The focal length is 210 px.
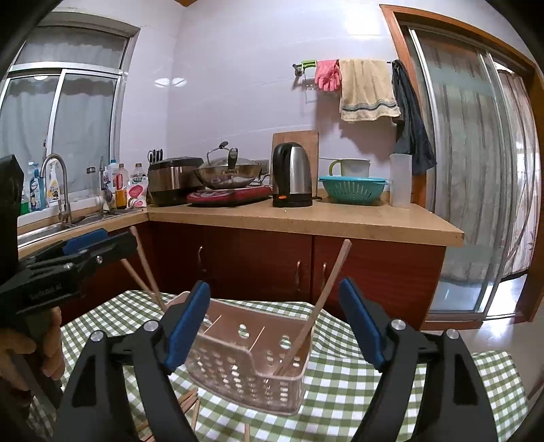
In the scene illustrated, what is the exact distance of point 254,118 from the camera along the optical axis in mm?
1110

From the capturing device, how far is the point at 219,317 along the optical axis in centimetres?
25.8

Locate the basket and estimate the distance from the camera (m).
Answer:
[238,374], 0.195 m

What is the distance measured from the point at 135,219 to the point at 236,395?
80.5cm

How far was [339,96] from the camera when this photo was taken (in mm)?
894

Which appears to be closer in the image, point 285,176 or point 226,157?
point 285,176

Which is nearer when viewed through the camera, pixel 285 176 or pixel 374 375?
pixel 374 375

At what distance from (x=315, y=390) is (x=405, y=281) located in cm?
38.1

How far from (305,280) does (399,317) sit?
0.316 meters

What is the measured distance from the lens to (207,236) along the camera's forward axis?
0.696m

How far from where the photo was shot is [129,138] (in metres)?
1.118

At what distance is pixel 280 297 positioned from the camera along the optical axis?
25.01 inches

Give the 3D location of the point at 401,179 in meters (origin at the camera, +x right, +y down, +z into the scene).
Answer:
(0.500, -0.196, 0.692)

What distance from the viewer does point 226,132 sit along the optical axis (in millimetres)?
1204

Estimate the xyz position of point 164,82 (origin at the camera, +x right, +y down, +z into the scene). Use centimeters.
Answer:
(-92.5, -123.6, 125.0)

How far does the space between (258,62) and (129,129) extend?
39.58 inches

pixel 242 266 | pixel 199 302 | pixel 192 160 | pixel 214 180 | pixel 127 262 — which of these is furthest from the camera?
pixel 192 160

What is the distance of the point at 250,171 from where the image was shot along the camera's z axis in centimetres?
87.9
